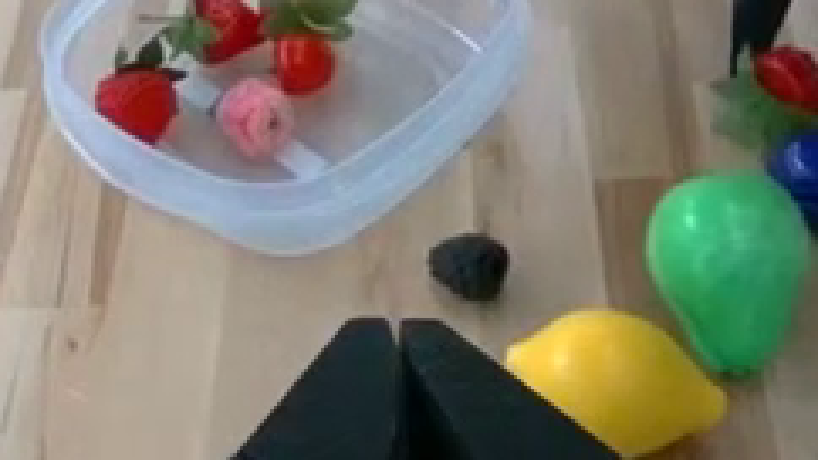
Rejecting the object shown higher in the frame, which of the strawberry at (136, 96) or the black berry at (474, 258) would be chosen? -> The black berry
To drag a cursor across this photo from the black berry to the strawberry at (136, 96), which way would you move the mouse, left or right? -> Left
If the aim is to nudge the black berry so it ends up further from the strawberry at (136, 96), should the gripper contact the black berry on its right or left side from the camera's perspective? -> Left
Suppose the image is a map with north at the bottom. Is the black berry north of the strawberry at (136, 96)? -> Yes
